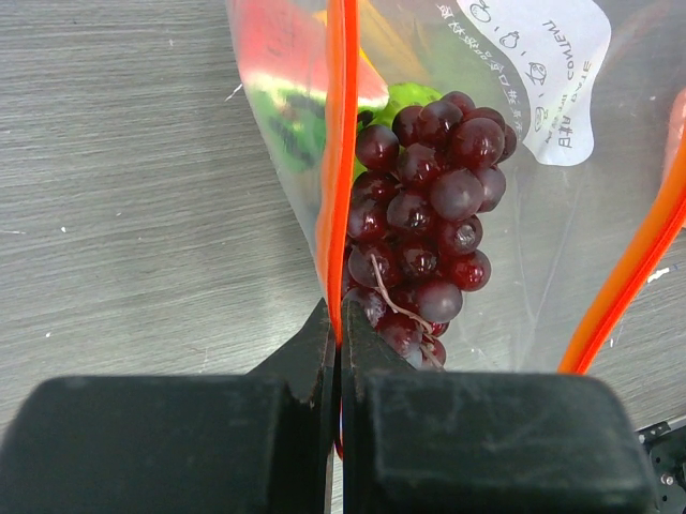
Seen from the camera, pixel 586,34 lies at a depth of 40.9 centimetres.
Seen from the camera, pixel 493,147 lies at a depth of 17.0 centimetres.
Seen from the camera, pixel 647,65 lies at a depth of 43.2 centimetres.
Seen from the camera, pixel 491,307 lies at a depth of 37.7 centimetres.
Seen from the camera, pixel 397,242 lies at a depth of 18.6 centimetres.
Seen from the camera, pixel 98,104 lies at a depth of 29.3 centimetres.
